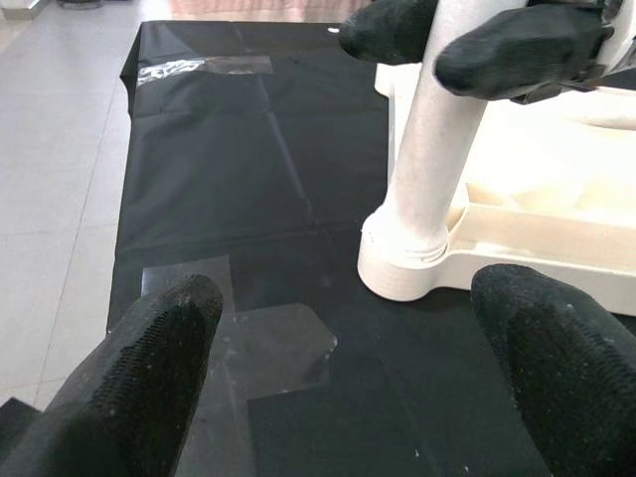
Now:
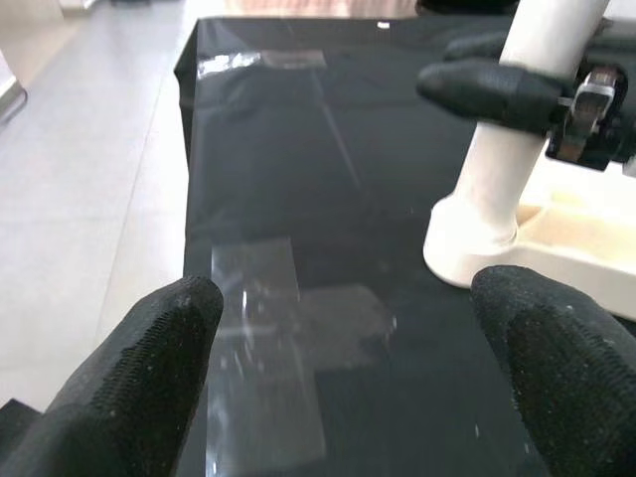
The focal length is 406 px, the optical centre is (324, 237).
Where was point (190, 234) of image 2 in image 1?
[119, 254]
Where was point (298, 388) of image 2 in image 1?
[230, 419]
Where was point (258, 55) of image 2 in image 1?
[203, 60]
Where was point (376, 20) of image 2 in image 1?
[327, 25]
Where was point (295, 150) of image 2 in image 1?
[238, 160]
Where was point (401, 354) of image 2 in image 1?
[341, 375]
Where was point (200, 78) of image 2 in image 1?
[140, 85]
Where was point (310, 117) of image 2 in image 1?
[255, 126]
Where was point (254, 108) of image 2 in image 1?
[196, 117]
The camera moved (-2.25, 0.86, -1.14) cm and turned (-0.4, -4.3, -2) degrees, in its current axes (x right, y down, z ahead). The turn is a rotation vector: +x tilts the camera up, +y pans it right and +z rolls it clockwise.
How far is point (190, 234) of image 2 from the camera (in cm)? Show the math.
Match in image 1: (119, 254)
Lens distortion: small
Without the rotation = (119, 254) rotated by (0.4, 4.3, 2) degrees = (156, 244)
Disparity in x = 156 - 190 = -34 px
Pixels from centre = 156 - 324 = -168 px
Depth = (focal length * move right - pixels from centre * move ahead) / disparity = (406 * (-2.25) - (-168) * (-1.14)) / (-34) = (-913.5 - 191.52) / (-34) = -1105.02 / (-34) = 32.5 cm
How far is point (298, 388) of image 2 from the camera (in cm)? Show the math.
Match in image 1: (230, 419)
Lens distortion: small
Without the rotation = (230, 419) rotated by (0.4, 4.3, 2) degrees = (256, 410)
Disparity in x = 256 - 298 = -42 px
Pixels from centre = 256 - 324 = -68 px
Depth = (focal length * move right - pixels from centre * move ahead) / disparity = (406 * (-2.25) - (-68) * (-1.14)) / (-42) = (-913.5 - 77.52) / (-42) = -991.02 / (-42) = 23.6 cm
